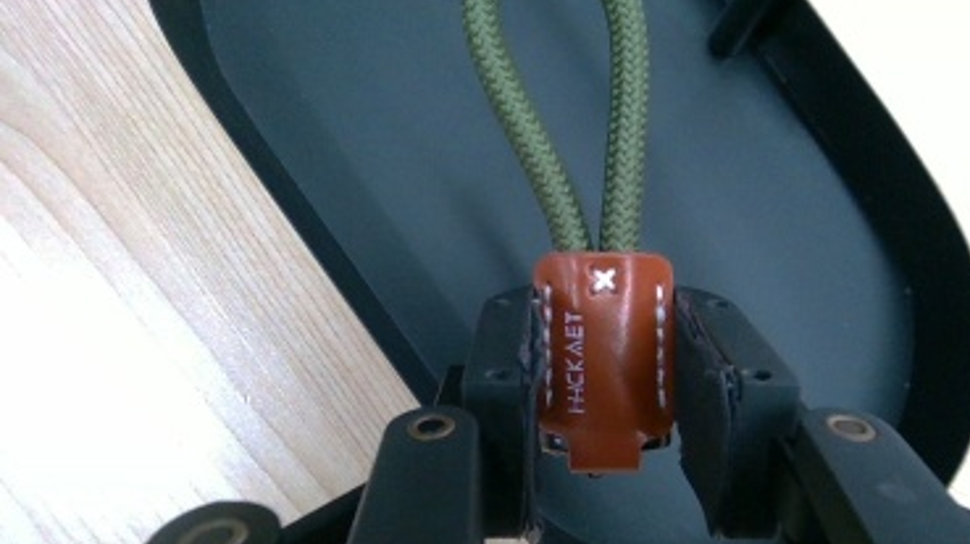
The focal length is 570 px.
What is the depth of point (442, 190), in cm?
18.4
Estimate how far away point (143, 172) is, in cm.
18.0
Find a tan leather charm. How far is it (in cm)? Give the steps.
Position in the image: (600, 290)
Endpoints: (603, 253), (603, 471)
Size in pixels = 471 - 253 = 218 px
Real size ~ 3.6 cm
Depth = focal length * real size / size in pixels = 570 * 3.6 / 218 = 9.4 cm
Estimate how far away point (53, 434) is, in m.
0.176
